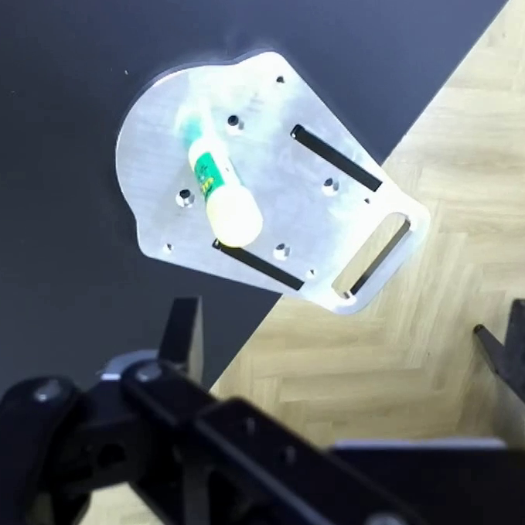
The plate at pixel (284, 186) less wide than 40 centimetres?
Yes
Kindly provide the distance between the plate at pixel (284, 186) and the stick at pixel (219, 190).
Straight line: 11.8 centimetres.
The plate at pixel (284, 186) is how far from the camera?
Close to 46.8 centimetres.
